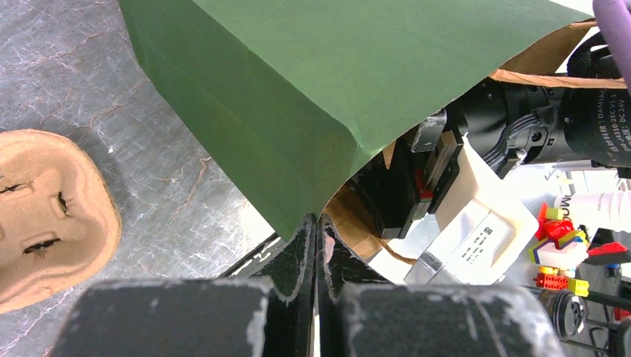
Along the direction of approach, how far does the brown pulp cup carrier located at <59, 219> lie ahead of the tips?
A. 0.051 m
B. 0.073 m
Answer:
A
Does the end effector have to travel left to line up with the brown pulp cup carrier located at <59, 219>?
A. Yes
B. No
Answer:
A
